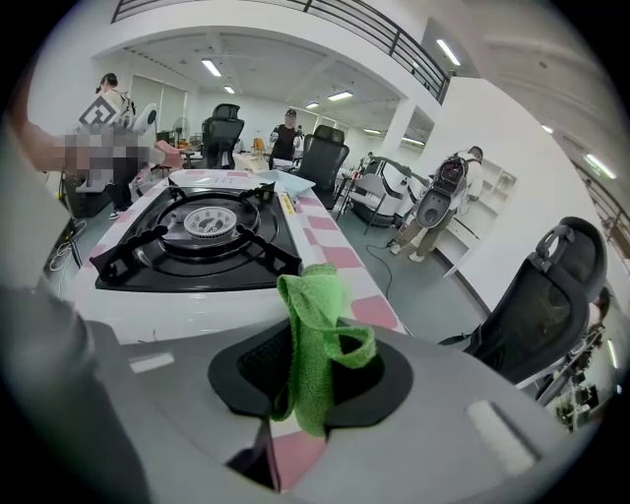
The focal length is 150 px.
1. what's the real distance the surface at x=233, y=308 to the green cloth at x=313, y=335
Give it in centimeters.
roughly 7.1 centimeters
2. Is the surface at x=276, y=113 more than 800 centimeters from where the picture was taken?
nope
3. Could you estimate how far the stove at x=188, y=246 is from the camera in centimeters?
roughly 11.8 centimeters
